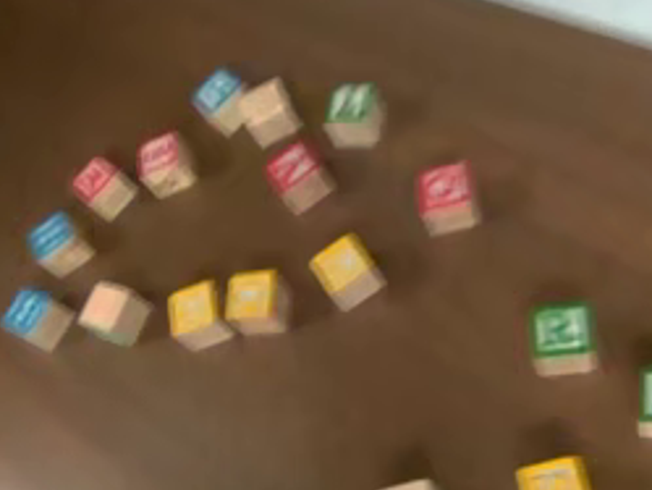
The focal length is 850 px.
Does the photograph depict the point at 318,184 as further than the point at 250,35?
No

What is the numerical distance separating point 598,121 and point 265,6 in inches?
11.95

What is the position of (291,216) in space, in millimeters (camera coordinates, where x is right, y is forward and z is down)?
(-24, 607, -20)

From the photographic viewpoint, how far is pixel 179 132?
26.92 inches

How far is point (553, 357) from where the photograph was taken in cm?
46.6

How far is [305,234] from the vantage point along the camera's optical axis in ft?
1.952

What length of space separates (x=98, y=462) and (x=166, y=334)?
0.317 feet

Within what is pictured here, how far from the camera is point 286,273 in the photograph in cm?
58.5

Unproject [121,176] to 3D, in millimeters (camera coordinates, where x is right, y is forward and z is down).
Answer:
(-155, 648, -51)

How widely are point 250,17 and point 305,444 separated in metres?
0.373

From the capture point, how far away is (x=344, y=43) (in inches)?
26.31

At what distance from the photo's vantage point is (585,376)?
0.483 metres

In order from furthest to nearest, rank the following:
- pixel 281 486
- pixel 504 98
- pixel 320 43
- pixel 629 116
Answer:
pixel 320 43, pixel 504 98, pixel 629 116, pixel 281 486

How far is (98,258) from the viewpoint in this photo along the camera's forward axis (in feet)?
2.131

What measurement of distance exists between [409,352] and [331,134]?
0.172 meters

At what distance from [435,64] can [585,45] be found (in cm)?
10.6

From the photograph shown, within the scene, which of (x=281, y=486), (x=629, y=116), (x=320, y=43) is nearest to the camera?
(x=281, y=486)

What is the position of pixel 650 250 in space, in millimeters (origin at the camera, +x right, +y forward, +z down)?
(195, 506, 3)

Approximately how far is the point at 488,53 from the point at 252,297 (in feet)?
0.809

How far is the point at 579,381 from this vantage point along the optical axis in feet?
1.587

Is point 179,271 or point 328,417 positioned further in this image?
point 179,271

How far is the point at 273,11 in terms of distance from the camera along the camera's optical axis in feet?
2.333

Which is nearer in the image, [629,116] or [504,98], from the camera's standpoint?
[629,116]
